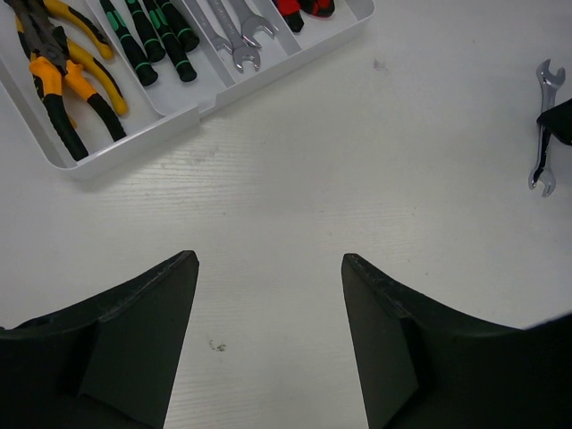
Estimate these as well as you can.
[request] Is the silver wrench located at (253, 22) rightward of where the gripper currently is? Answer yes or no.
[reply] No
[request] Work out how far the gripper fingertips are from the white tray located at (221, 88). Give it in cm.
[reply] 26.6
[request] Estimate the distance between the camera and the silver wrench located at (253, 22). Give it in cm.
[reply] 37.2
